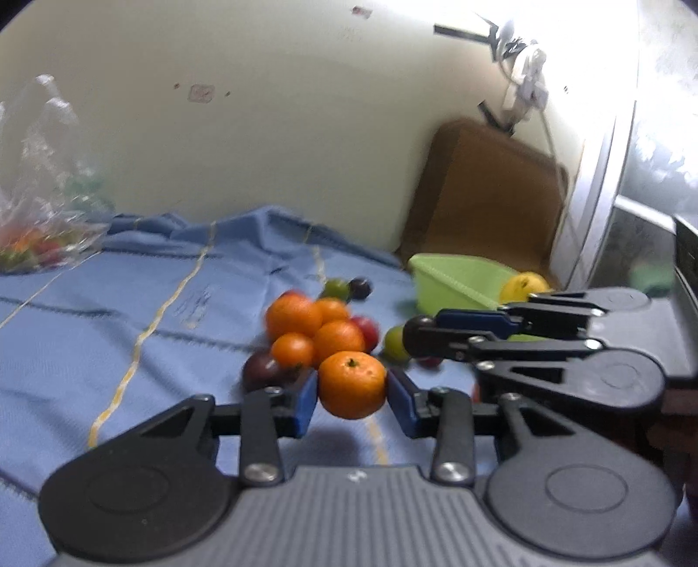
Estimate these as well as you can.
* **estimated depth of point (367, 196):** 47.4 centimetres
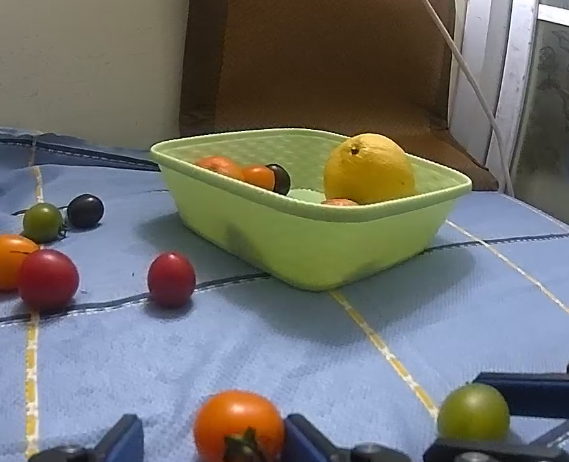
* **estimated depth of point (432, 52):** 58.8 centimetres
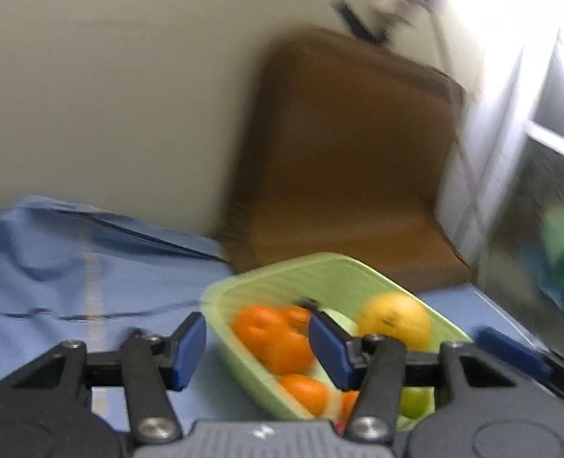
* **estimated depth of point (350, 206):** 46.7 centimetres
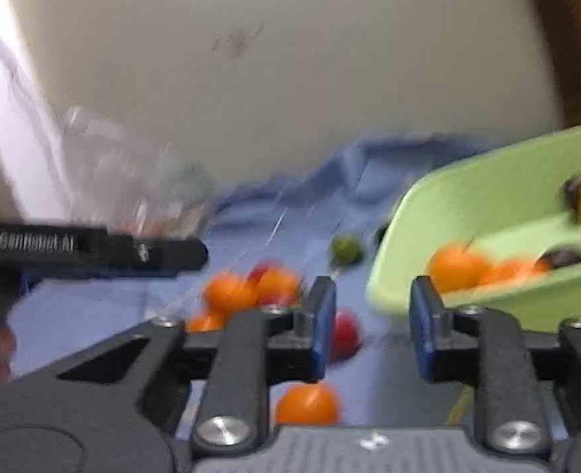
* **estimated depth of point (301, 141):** 59.5 centimetres
